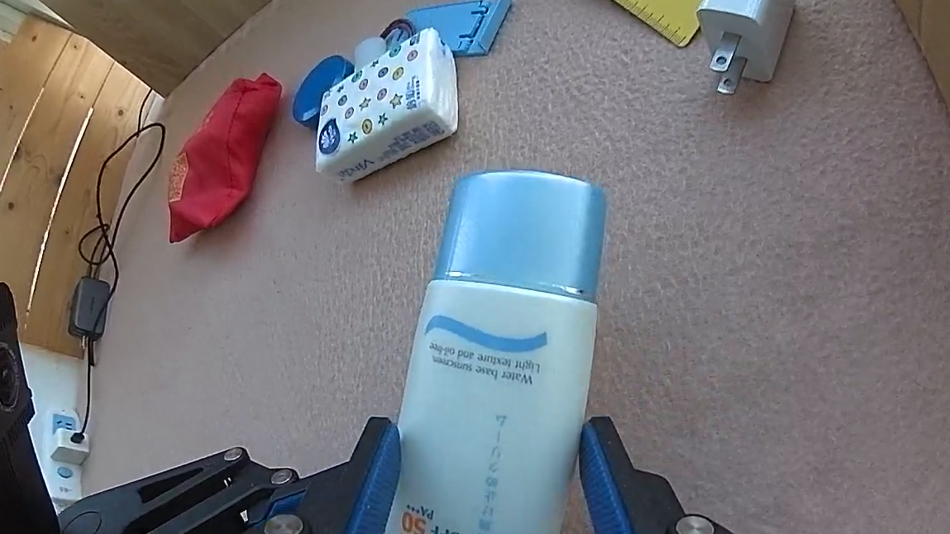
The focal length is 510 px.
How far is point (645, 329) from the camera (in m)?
0.16
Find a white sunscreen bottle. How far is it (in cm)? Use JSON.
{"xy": [491, 417], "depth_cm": 11.3}
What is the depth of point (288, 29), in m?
0.38
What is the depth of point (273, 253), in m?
0.29
